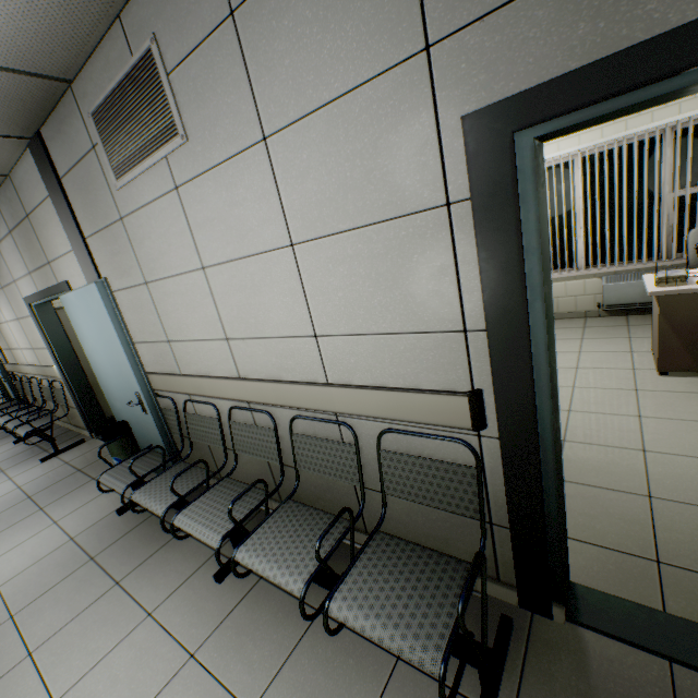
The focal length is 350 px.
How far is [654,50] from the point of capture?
0.86 m

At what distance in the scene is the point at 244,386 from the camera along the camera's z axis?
239 centimetres

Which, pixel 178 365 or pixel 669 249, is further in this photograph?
pixel 669 249

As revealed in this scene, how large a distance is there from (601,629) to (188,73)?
3.27m

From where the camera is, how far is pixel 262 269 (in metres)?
1.95

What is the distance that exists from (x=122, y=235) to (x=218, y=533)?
2281mm

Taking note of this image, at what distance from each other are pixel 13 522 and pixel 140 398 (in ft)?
6.89

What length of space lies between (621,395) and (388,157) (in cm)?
330

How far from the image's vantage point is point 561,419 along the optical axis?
10.3 ft

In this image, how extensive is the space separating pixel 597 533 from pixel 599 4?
239 centimetres

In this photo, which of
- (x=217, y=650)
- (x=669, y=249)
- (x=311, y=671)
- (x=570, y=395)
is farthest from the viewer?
(x=669, y=249)

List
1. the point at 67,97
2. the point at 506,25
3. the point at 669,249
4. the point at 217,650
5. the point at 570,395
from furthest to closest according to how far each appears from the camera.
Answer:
the point at 669,249, the point at 570,395, the point at 67,97, the point at 217,650, the point at 506,25

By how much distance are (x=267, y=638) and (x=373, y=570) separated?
82cm

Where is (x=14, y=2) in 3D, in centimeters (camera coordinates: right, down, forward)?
(-157, -162, 164)

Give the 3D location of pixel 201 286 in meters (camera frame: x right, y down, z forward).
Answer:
(-0.99, -0.42, 2.34)

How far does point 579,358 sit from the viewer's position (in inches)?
165

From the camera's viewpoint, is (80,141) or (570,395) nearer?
(80,141)

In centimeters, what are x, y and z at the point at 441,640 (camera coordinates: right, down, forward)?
(33, 106, 127)

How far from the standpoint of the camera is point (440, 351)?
1.51 meters

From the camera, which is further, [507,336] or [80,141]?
[80,141]

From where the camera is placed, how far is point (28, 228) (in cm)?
375

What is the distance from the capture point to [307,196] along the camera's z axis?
161 centimetres

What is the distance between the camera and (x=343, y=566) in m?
2.20
